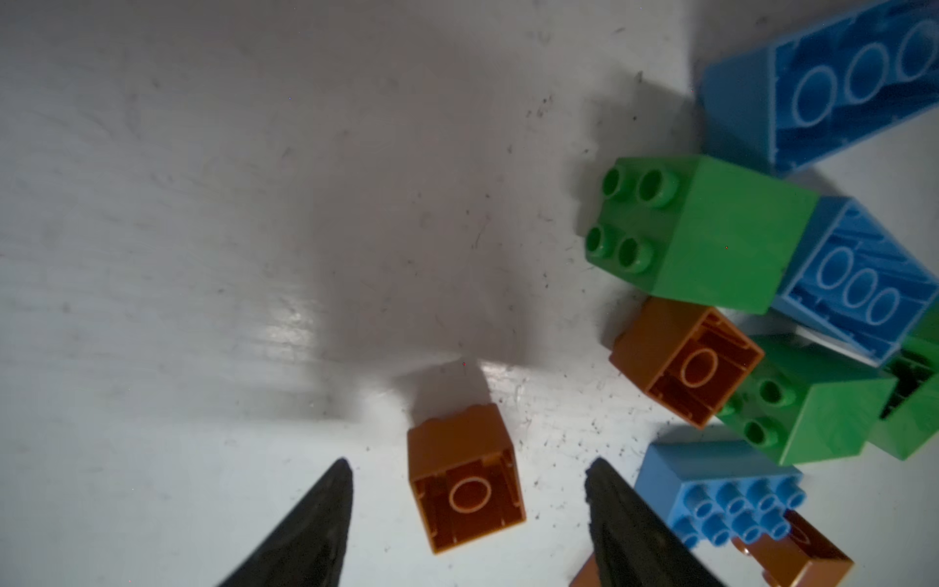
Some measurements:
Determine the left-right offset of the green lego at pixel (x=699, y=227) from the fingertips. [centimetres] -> The off-center distance of the green lego at pixel (x=699, y=227) from the gripper centerline is 5.6 cm right.
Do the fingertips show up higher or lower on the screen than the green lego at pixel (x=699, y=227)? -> The fingertips are lower in the frame.
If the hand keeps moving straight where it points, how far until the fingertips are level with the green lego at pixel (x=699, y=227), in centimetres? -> The gripper's remaining advance to be level with the green lego at pixel (x=699, y=227) is 1.4 cm.
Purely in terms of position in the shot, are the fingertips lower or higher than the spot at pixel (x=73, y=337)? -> In the shot, the fingertips appear lower than the spot at pixel (x=73, y=337).
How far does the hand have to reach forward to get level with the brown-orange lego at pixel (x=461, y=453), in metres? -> For the fingertips to be even with the brown-orange lego at pixel (x=461, y=453), the arm must advance 0.007 m.
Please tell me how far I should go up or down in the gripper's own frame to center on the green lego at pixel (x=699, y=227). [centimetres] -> The up/down offset of the green lego at pixel (x=699, y=227) from the tool axis, in the gripper's frame, is 6.4 cm up.
